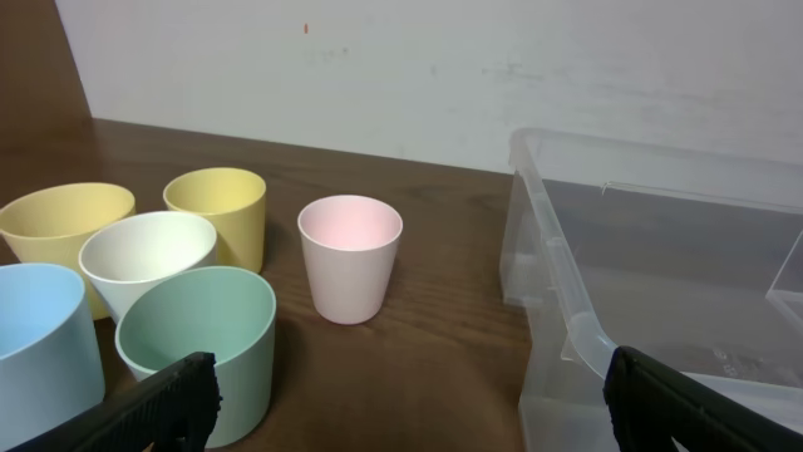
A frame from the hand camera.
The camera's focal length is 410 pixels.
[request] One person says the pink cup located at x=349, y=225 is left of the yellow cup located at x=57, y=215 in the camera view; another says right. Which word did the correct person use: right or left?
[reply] right
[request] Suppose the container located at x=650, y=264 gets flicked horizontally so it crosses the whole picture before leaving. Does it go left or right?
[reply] left
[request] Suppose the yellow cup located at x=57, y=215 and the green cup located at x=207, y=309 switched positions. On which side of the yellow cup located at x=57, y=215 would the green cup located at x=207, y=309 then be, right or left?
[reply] left
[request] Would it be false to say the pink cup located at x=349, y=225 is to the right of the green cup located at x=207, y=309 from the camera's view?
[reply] no
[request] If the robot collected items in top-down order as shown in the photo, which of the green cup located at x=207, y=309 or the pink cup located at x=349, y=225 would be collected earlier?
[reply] the pink cup
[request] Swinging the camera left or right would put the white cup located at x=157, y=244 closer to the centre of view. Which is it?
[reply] left
